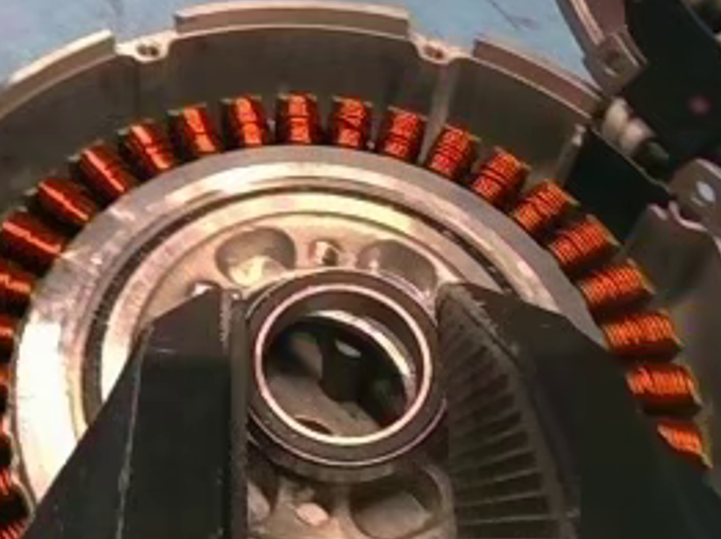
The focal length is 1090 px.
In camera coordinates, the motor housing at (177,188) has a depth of 4.8 inches.
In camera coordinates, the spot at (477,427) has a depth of 3.7 inches.
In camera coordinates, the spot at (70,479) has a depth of 2.9 inches.
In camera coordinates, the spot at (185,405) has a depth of 3.1 inches.
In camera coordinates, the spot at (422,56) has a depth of 5.2 inches.
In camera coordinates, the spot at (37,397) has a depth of 4.3 inches.
